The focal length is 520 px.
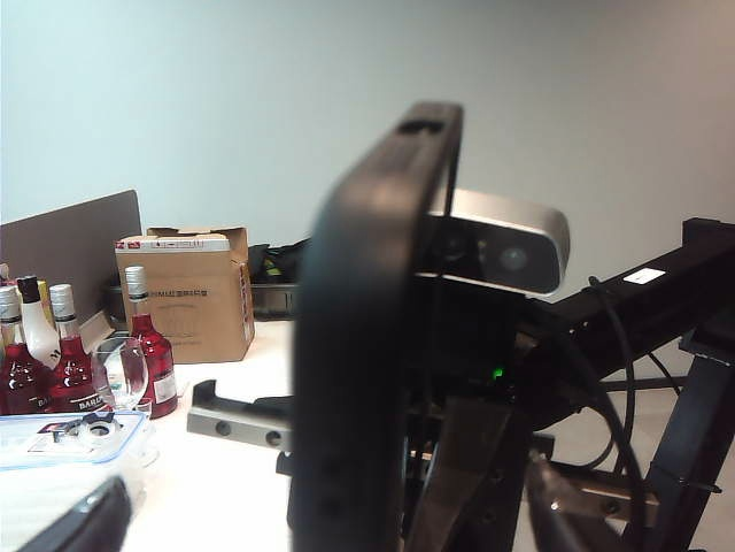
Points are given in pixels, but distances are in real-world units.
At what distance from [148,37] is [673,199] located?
178.1 cm

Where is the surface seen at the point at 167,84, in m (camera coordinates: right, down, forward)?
(-0.645, -0.591, 1.609)

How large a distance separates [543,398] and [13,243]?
3.830ft

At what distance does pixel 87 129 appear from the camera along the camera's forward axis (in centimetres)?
163.1

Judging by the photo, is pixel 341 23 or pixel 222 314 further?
pixel 341 23

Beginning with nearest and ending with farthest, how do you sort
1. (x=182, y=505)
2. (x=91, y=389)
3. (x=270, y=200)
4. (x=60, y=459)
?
(x=60, y=459) < (x=182, y=505) < (x=91, y=389) < (x=270, y=200)

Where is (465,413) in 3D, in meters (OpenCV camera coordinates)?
(0.030, 0.046, 0.176)

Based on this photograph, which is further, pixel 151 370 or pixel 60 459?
pixel 151 370

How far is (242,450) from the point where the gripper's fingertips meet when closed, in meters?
0.853

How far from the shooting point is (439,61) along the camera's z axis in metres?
1.635

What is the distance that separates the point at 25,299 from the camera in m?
0.889

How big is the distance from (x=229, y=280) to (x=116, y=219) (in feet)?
1.990

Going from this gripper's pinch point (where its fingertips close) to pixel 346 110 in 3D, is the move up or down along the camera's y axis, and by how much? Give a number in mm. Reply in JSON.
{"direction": "up", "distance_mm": 568}

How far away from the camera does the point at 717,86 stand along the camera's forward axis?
67.23 inches

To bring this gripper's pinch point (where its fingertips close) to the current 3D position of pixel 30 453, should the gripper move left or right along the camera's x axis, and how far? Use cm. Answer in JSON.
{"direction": "left", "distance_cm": 44.6}

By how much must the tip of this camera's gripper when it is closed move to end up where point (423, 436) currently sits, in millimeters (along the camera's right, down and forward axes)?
(26, 21, 98)

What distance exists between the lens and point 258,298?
1.455 m

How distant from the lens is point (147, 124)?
64.54 inches

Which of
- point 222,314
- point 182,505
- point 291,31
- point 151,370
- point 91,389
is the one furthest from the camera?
point 291,31

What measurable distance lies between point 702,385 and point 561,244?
0.358 metres

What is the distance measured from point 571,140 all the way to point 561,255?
1725 millimetres

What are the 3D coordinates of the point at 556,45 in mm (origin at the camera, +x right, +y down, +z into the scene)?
(560, -725, 1641)

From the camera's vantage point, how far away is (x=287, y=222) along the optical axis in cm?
176.2

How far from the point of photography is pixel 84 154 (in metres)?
1.652

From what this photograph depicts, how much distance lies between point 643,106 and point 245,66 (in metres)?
1.282

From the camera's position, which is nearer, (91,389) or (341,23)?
(91,389)

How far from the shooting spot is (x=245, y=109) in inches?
64.73
